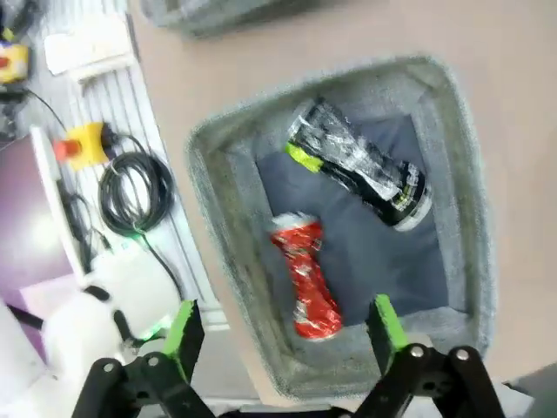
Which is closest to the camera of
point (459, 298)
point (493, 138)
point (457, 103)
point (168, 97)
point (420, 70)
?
point (457, 103)

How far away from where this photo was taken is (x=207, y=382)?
5.053 ft

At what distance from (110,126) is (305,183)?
421 mm

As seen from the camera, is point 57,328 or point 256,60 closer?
point 256,60

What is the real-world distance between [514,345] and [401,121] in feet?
1.048

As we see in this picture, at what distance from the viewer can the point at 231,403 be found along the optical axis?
1.546m

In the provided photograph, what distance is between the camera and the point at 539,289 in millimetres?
274

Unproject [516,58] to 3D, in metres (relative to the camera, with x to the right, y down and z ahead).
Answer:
(0.244, -0.160, 0.224)

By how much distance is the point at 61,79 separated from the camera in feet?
1.726

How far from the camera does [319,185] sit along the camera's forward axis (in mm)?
305

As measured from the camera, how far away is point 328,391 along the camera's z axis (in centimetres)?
28.1

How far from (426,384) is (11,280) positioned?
0.926m

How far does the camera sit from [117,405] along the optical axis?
81 millimetres

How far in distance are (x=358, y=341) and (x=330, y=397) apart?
0.075 metres

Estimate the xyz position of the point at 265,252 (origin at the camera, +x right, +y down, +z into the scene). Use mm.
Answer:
(-14, 39, 327)

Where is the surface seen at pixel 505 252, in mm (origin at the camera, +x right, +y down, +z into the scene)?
(248, 40, 278)

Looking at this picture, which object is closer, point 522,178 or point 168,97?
point 522,178

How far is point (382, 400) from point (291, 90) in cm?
20.0

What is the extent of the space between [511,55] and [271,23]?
0.826 feet

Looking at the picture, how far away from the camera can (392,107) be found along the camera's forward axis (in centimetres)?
26.4

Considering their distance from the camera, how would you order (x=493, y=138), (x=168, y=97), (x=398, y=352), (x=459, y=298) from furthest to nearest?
(x=168, y=97) > (x=459, y=298) > (x=493, y=138) > (x=398, y=352)

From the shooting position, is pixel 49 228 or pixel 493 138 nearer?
pixel 493 138

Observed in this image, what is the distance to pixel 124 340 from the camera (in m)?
0.416
